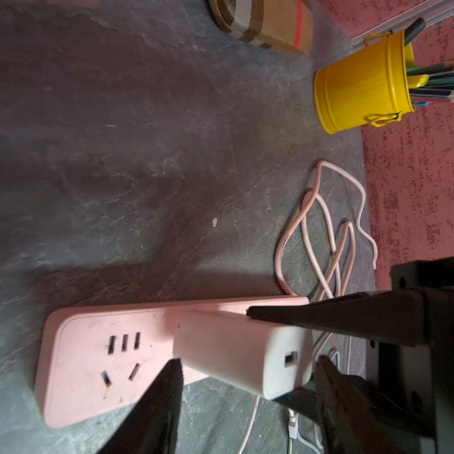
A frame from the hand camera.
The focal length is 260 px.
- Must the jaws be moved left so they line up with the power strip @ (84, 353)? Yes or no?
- yes
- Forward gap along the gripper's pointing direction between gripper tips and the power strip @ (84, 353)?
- 1.6 cm
